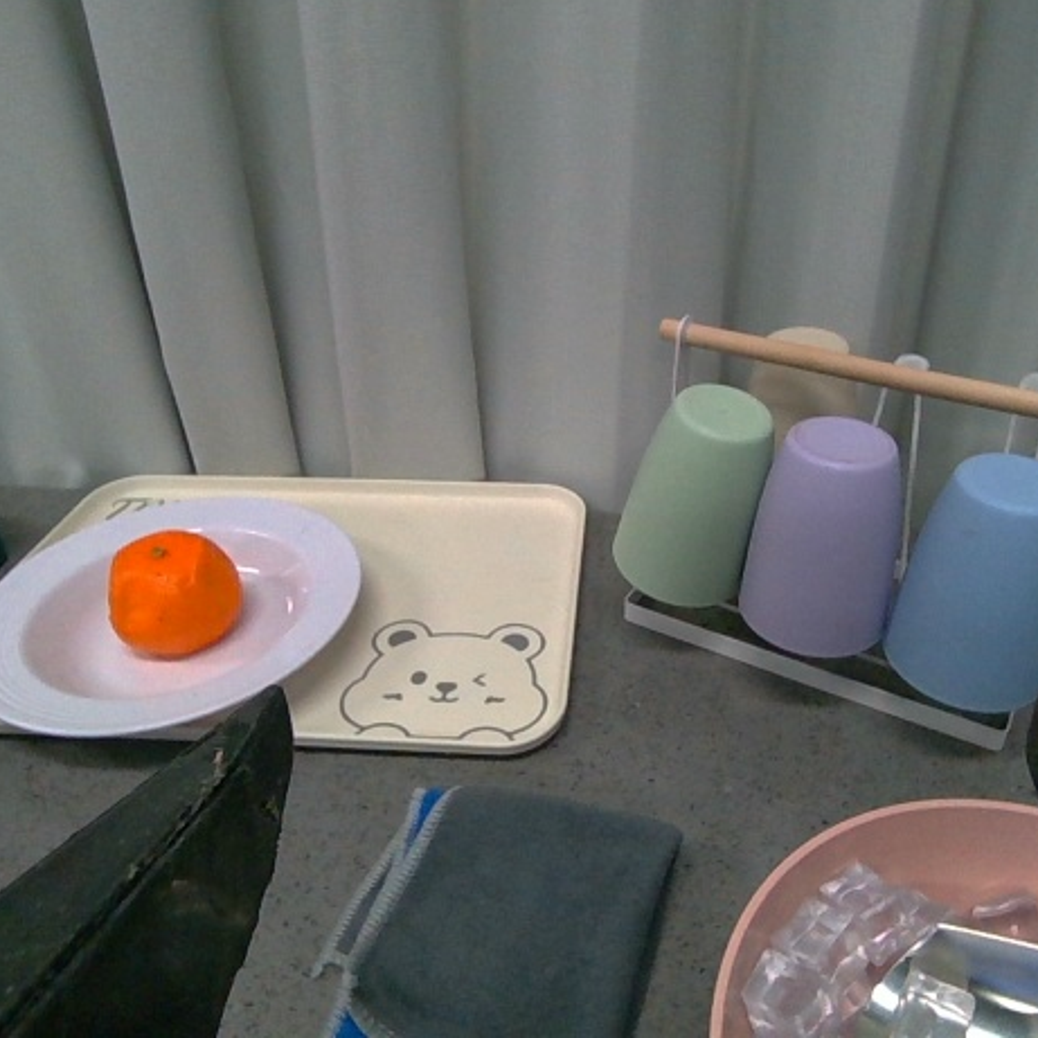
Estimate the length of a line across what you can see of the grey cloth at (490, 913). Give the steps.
Actual size ≈ 13.3 cm
Opposite edges: (347, 913), (656, 913)
Apparent size = 656 - 347 = 309 px
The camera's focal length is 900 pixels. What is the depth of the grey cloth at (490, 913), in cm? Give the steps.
Depth = focal length * actual size / apparent size = 900 * 13.3 / 309 = 38.7 cm
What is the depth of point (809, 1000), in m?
0.304
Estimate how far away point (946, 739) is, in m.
0.489
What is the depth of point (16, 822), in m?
0.447
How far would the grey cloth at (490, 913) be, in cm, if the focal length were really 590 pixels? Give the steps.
Depth = focal length * actual size / apparent size = 590 * 13.3 / 309 = 25.4 cm
